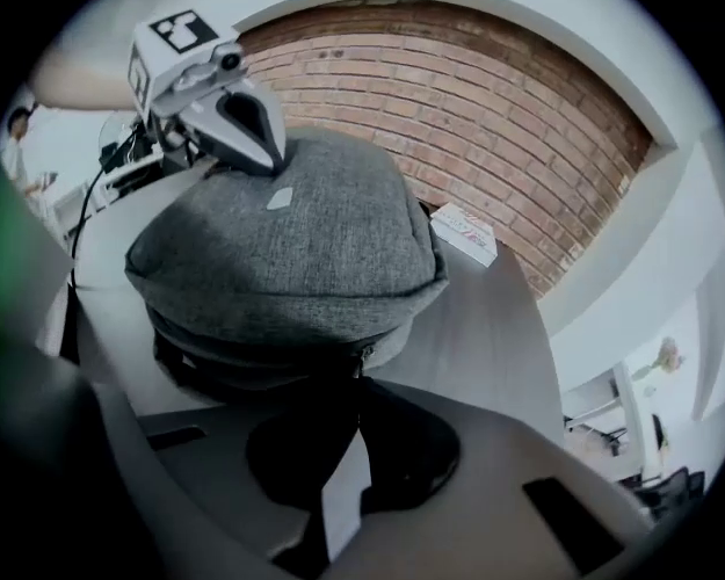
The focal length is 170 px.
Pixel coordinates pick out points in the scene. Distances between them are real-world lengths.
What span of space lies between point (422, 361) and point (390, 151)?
0.627 m

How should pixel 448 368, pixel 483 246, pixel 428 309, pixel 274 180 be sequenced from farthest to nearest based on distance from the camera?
pixel 483 246, pixel 428 309, pixel 448 368, pixel 274 180

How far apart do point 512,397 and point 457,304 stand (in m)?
0.141

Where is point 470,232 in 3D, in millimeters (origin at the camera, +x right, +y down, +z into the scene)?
(249, -133, 359)

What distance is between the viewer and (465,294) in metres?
0.256

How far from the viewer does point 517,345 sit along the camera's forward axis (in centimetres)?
20.9

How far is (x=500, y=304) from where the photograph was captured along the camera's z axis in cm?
26.3

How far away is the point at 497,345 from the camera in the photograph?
0.199 m

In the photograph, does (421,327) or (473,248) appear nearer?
(421,327)

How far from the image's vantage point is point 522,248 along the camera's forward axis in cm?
47.1

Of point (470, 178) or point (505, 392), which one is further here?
point (470, 178)

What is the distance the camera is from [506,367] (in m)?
0.178

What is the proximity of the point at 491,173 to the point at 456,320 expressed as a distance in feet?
1.657

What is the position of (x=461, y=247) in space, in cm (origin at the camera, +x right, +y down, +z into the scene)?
(21.4, -9.2, 34.8)

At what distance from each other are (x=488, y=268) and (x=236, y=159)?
1.488 ft

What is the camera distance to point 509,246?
49.0 centimetres

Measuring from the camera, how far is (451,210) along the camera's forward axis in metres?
0.442

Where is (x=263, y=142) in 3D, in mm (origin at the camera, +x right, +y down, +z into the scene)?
(-83, -127, 112)

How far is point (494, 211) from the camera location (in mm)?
458

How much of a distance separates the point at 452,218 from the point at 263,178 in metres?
0.416

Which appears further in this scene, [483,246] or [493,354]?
[483,246]

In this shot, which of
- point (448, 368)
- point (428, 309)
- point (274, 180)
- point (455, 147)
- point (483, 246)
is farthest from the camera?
point (455, 147)

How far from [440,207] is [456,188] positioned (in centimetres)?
8.1
